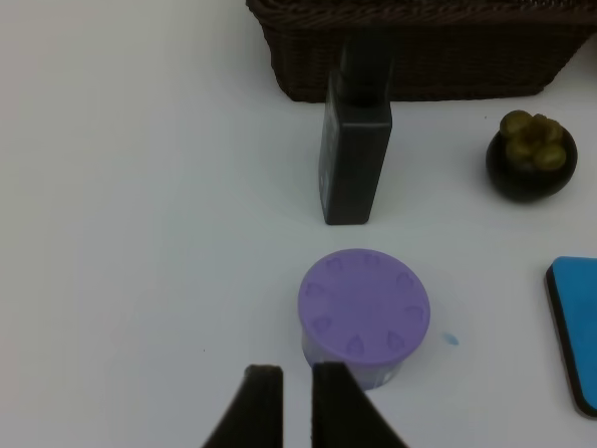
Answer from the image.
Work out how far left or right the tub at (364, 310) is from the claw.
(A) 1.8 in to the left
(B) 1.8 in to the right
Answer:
B
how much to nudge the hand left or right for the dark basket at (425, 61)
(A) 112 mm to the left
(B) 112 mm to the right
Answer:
B
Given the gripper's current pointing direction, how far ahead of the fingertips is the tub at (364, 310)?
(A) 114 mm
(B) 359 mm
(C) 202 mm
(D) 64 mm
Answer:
C
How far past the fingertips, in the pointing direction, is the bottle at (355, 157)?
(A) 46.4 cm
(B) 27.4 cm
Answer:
B
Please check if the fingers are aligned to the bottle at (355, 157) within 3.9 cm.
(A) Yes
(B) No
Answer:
B
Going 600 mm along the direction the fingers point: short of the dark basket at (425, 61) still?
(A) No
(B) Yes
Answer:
A
